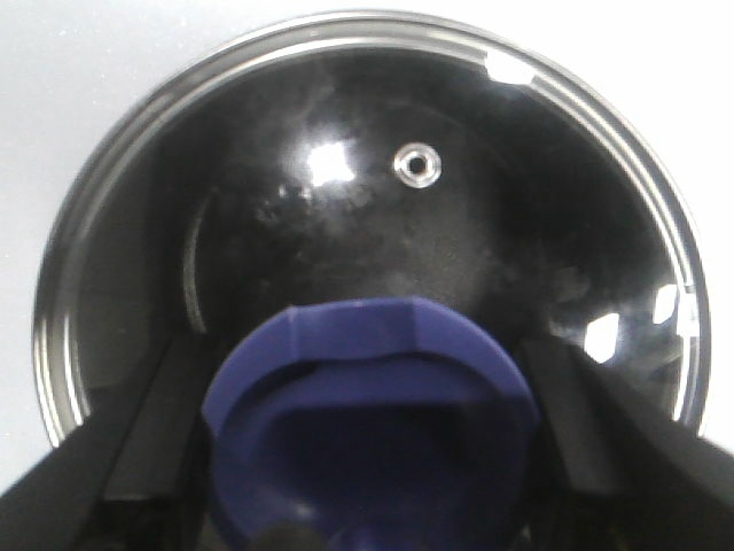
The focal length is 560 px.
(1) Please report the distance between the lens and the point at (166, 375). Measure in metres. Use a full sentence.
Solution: The z-distance from the camera to the point at (166, 375) is 0.092 m.
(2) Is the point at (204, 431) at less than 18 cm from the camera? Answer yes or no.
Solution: Yes.
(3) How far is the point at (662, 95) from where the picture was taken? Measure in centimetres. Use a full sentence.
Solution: Seen from the camera, the point at (662, 95) lies at a depth of 22.4 cm.
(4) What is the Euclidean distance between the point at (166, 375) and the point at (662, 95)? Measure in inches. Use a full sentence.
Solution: The distance of the point at (166, 375) from the point at (662, 95) is about 8.5 in.
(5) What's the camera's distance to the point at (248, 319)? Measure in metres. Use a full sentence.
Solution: The point at (248, 319) appears at a camera distance of 0.246 m.
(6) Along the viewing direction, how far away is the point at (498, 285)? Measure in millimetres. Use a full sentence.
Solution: From the lens, the point at (498, 285) is about 240 mm away.
